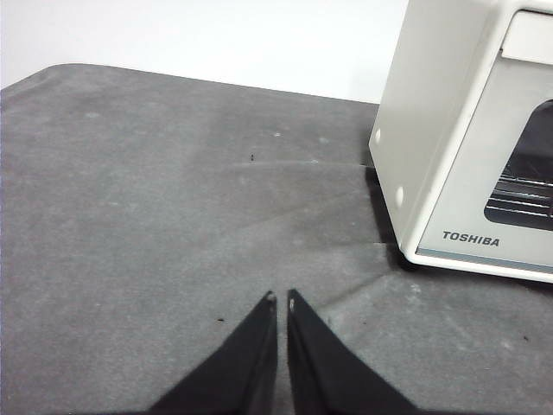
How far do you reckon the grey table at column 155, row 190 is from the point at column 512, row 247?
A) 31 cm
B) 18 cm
A
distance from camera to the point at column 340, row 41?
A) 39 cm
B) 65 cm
B
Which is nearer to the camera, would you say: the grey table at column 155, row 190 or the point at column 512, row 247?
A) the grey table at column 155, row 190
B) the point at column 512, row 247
B
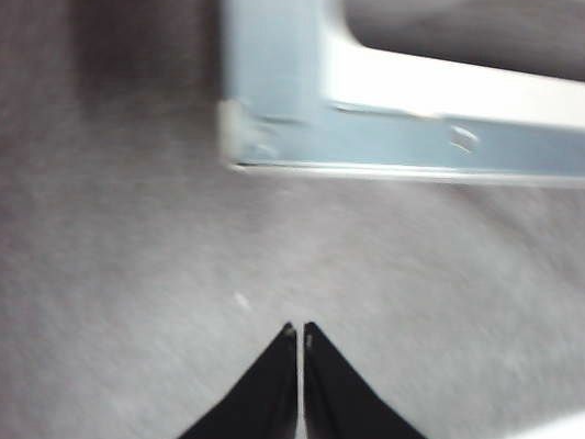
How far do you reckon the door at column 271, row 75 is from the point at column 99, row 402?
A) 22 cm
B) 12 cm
B
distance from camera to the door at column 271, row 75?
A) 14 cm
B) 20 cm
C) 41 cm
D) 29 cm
A
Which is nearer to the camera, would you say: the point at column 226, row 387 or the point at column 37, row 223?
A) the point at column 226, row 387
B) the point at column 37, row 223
B
